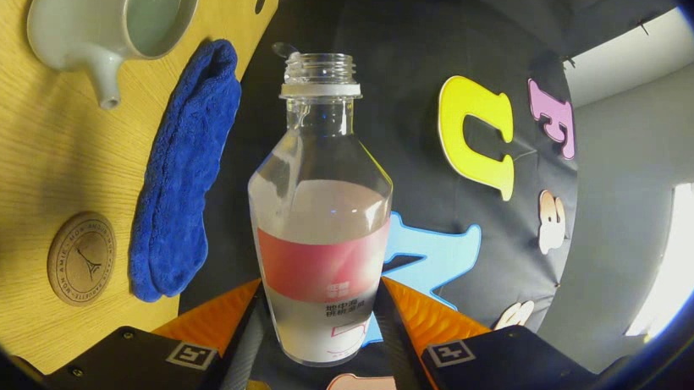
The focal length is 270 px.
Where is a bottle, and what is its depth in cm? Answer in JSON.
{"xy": [319, 189], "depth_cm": 8.7}
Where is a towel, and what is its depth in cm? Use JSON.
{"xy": [168, 243], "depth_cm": 25.5}
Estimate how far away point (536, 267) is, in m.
0.641
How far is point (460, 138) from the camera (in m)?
0.623
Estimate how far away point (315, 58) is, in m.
0.086
